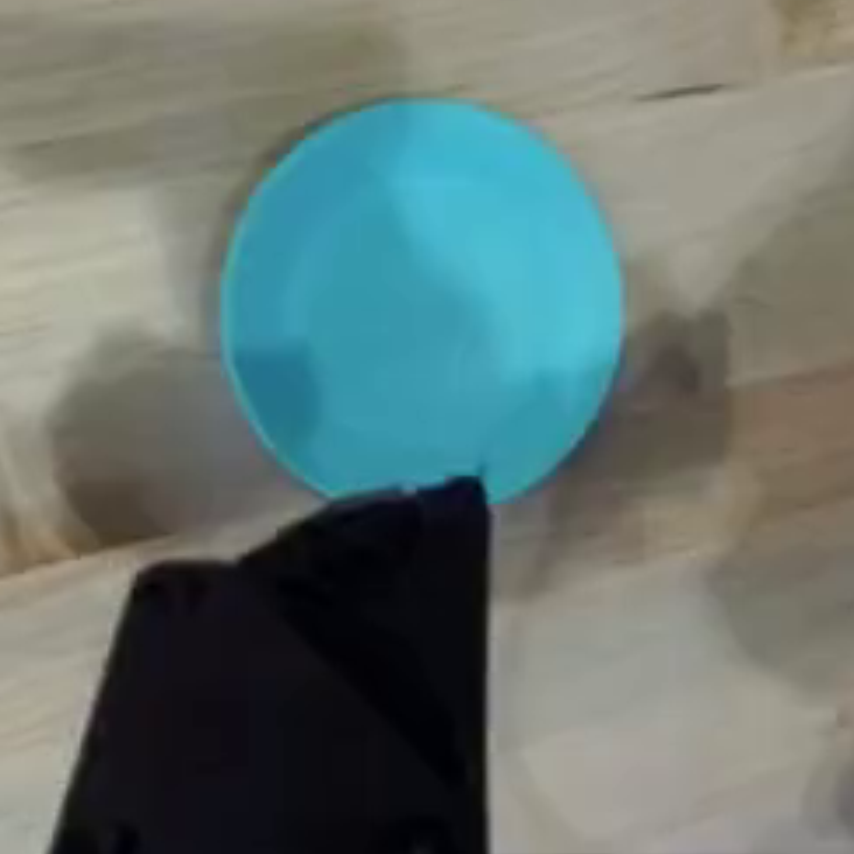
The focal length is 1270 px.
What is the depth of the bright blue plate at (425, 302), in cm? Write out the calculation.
Real size ≈ 11.5 cm
Edge pixels: (218, 301), (624, 301)
Apparent size = 624 - 218 = 406 px
Depth = focal length × real size / apparent size = 1270 × 11.5 / 406 = 36.0 cm
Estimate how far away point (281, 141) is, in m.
0.339
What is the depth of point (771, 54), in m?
0.383
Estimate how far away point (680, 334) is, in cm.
38.5
